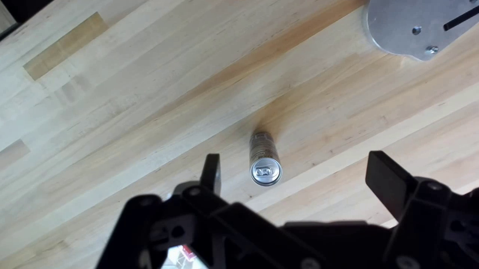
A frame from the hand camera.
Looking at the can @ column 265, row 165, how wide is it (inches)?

Close to 1.8 in.

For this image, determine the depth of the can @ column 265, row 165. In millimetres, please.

Somewhere near 426 mm.

